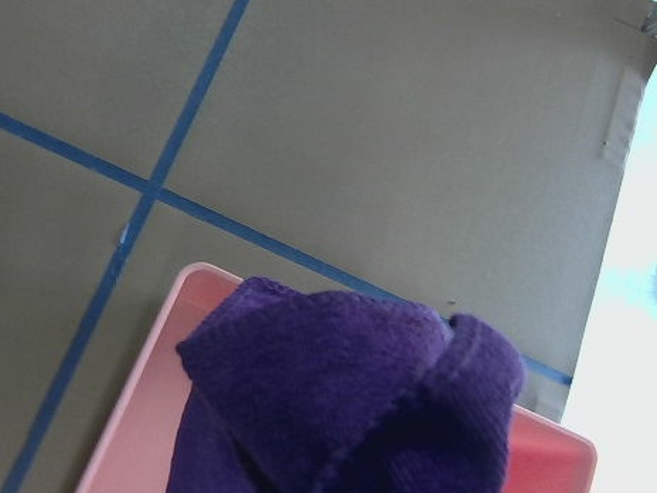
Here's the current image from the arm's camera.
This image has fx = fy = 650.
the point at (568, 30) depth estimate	25.4 in
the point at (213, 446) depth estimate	6.2 in
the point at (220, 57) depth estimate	19.9 in
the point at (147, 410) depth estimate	17.6 in
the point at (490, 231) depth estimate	22.7 in
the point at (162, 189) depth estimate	18.7 in
